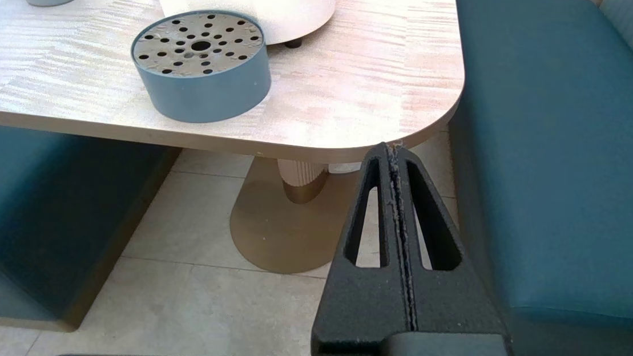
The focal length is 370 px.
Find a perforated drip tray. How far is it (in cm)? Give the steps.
Location: (198, 44)
Endpoints: (132, 52), (262, 35)
Size in pixels = sqrt((262 - 132)^2 + (52 - 35)^2) = 131 px
Actual size: about 11.5 cm
Distance = focal length * actual size / size in pixels = 370 * 11.5 / 131 = 32.5 cm
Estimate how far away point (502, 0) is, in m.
1.129
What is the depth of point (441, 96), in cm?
35.7
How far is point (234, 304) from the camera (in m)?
0.888
